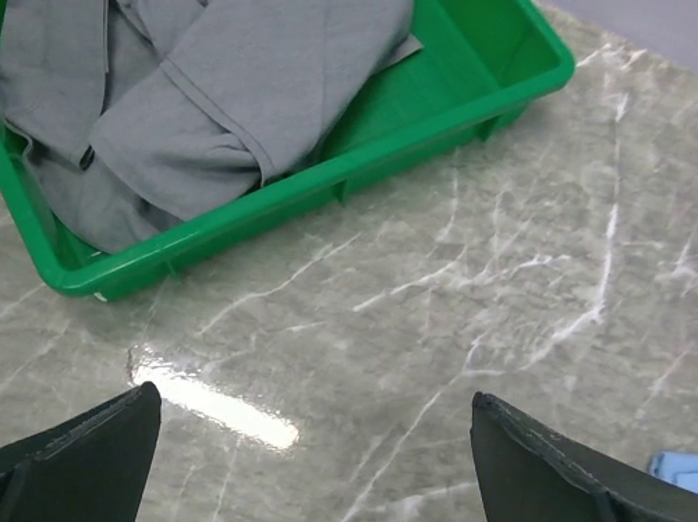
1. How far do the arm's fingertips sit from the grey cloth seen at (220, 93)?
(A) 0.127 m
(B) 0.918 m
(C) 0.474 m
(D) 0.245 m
D
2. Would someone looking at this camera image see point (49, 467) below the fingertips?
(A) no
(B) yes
B
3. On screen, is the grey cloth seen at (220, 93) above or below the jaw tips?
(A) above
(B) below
A
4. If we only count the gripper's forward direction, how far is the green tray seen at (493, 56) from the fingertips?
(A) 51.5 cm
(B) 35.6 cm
B
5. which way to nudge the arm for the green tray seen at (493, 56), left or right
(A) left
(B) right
B
